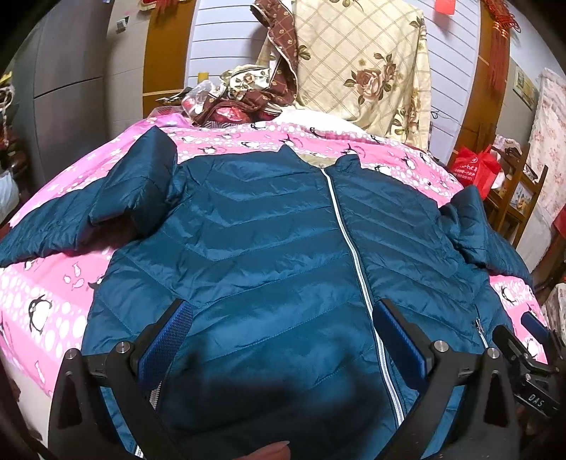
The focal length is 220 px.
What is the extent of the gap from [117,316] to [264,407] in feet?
0.46

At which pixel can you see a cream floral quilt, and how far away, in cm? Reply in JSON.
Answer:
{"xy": [361, 67], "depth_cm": 77.3}

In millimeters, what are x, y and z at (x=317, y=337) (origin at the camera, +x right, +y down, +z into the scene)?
(27, 79, 158)

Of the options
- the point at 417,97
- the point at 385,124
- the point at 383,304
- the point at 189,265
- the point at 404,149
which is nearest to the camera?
the point at 383,304

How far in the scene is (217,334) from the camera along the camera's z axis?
148 millimetres

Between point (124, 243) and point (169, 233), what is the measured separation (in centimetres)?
5.8

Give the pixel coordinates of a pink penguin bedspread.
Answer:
(46, 294)

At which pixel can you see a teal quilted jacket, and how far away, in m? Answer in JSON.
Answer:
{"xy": [269, 255], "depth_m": 0.228}

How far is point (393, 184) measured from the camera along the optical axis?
1.368 ft

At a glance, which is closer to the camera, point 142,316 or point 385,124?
point 142,316

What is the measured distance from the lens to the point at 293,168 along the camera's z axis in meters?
0.40

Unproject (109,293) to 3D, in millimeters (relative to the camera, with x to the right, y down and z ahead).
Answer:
(-160, 52, 148)

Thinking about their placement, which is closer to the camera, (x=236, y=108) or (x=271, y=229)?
(x=271, y=229)

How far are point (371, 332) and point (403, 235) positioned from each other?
193 millimetres

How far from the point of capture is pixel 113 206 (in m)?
0.17

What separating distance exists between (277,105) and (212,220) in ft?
2.79

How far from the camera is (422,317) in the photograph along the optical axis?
18.4cm

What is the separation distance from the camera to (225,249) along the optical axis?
22.6 cm

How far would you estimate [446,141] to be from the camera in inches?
40.23

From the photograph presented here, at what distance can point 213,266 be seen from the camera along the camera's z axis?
0.20 metres
